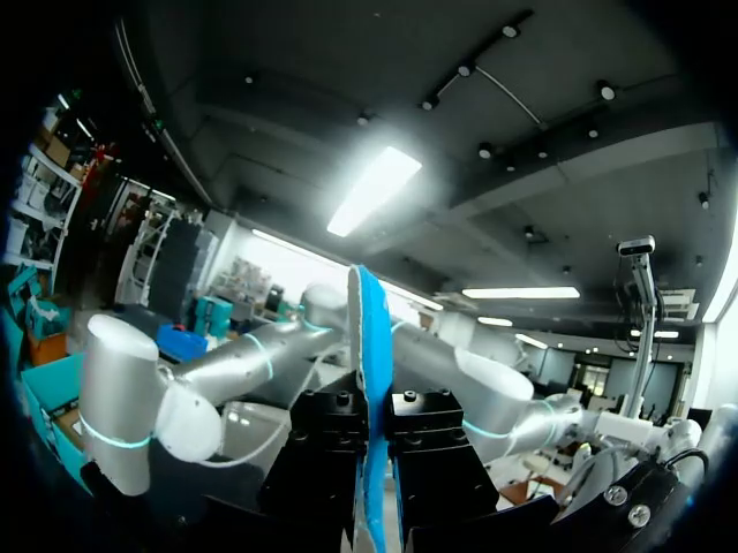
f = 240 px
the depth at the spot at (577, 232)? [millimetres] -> about 2279mm
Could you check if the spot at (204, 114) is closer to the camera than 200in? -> yes
